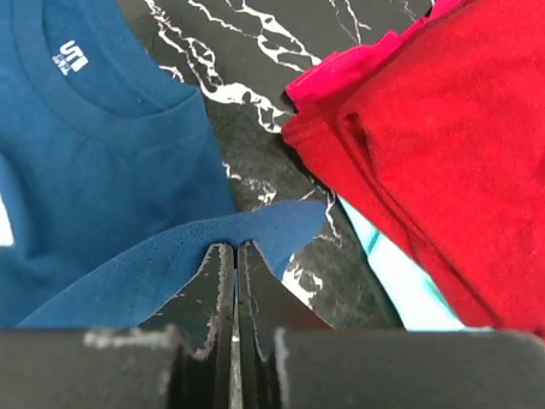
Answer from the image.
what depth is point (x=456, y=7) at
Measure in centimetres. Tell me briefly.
The distance between the lens and point (x=456, y=7) is 31.9 cm.
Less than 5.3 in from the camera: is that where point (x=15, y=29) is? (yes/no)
No
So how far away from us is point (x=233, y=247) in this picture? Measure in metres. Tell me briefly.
The estimated depth of point (x=233, y=247) from the camera is 0.137 m.
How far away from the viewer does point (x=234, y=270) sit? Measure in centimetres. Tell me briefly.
From the lens, point (x=234, y=270) is about 11.5 cm away.
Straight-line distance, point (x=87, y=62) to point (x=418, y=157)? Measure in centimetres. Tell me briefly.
Point (x=87, y=62) and point (x=418, y=157) sit about 23.6 cm from each other.
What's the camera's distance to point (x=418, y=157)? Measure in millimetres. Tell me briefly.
The distance between the lens and point (x=418, y=157) is 289 mm.
